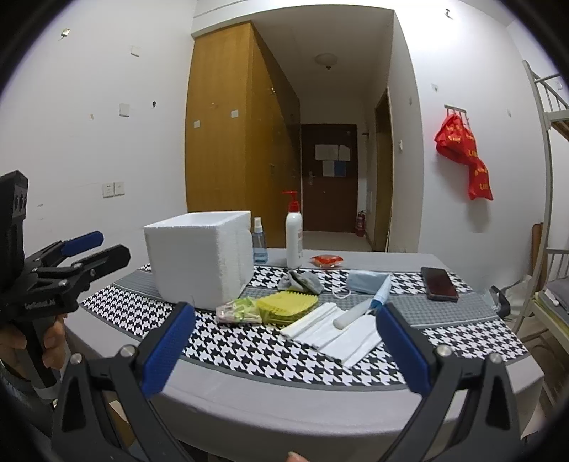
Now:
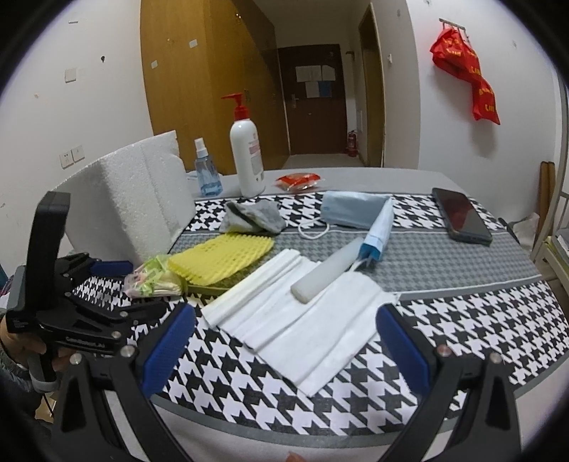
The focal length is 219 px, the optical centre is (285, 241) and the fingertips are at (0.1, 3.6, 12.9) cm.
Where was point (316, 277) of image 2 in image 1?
[346, 317]
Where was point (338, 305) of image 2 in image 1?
[360, 329]
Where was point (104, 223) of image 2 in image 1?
[200, 268]
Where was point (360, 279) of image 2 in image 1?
[371, 318]
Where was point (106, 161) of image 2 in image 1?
[219, 228]
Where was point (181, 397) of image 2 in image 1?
[274, 374]
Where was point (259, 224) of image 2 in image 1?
[308, 287]
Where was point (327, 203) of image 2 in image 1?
[350, 277]
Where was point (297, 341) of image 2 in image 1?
[339, 345]
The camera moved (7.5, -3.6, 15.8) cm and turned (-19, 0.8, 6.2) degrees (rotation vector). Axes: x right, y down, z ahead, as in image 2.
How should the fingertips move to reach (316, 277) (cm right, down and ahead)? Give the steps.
In image 1: (346, 317)
Lens distortion: too large to triangulate
Estimated depth ≈ 20.1 cm
Right of the camera = (x − centre x) × depth ÷ focal length = (316 − 285) × 20.1 ÷ 219 = 2.8 cm
Down from the camera = (y − centre y) × depth ÷ focal length = (277 − 241) × 20.1 ÷ 219 = 3.3 cm
Offset = (right, down, depth) − fingertips = (2.8, 3.3, 20.1) − (0.1, 3.6, 12.9) = (2.7, -0.3, 7.2) cm
Is that point where the fingertips would close? no
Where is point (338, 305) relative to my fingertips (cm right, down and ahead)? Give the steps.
In image 1: (360, 329)
Lens distortion: too large to triangulate
Estimated depth ≈ 17.4 cm
Right of the camera ≈ 4.5 cm
Down from the camera ≈ 5.3 cm
Offset = (right, down, depth) − fingertips = (4.5, 5.3, 17.4) − (0.1, 3.6, 12.9) = (4.4, 1.7, 4.5) cm
Is that point where the fingertips would close? no
